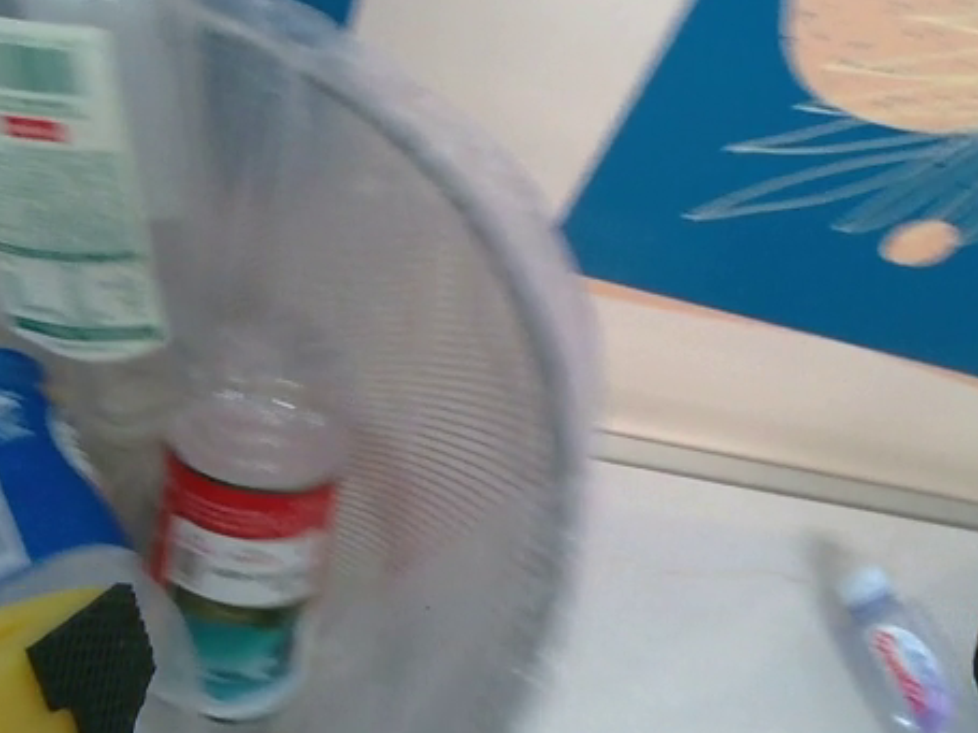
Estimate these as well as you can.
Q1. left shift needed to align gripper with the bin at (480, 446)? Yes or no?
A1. yes

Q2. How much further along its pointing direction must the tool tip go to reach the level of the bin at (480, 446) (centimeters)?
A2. Something like 12.4 centimeters.

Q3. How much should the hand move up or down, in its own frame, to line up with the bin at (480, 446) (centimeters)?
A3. You'd move 6.1 centimeters down.

